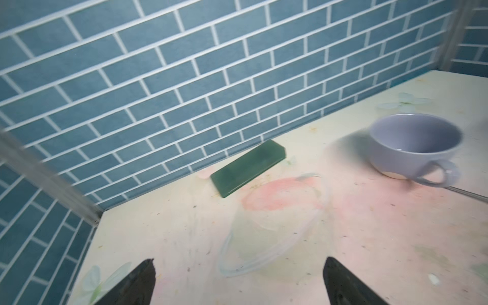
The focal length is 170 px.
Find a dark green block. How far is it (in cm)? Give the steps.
Location: (238, 173)
Edge pixels: (216, 187), (282, 146)
Span in pixels = sqrt((282 - 216)^2 + (187 - 146)^2) = 78 px
Real span: about 20.5 cm
Distance = focal length * real span / span in pixels = 170 * 20.5 / 78 = 44.7 cm
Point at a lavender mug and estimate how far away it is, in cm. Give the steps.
Location: (414, 141)
Edge pixels: (413, 180), (417, 113)
Span in pixels = sqrt((417 - 413)^2 + (180 - 113)^2) = 67 px
Real span: about 12.2 cm
Distance = focal length * real span / span in pixels = 170 * 12.2 / 67 = 31.0 cm
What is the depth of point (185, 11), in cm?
33.7
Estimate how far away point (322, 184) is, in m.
0.36
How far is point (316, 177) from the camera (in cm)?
37.9
